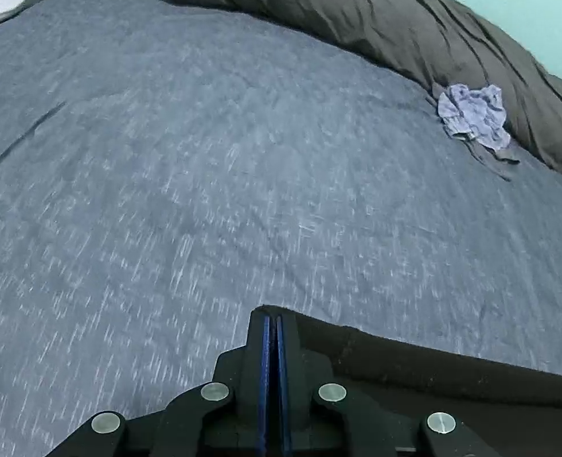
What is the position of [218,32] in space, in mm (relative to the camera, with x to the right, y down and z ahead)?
(-109, -346, 550)

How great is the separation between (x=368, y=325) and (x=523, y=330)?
0.23 metres

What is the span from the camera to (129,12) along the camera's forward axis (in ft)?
1.73

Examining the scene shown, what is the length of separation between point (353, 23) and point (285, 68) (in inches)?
8.06

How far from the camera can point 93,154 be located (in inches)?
12.37

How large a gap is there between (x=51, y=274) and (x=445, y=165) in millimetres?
524

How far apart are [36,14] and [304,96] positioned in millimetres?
538

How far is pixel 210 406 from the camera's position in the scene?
0.247 ft

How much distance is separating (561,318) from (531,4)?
861mm

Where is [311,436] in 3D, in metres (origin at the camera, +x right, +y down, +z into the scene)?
(0.007, 0.047, 0.069)

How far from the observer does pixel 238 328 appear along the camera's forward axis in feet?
0.84

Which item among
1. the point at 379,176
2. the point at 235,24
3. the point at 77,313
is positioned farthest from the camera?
the point at 235,24

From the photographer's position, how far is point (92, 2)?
52.5 cm

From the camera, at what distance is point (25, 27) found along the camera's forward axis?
0.42 m

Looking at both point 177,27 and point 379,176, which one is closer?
point 379,176

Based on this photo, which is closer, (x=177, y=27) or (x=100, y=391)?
(x=100, y=391)

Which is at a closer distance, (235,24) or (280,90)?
(280,90)

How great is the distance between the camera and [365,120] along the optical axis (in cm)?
49.5

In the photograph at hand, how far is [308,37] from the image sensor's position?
0.62 metres

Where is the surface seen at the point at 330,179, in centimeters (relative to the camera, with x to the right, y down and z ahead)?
(5.6, -5.4, 39.4)

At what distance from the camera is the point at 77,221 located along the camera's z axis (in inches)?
10.42

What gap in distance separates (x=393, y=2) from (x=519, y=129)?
15.76 inches

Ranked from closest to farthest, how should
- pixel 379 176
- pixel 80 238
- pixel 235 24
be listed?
pixel 80 238, pixel 379 176, pixel 235 24
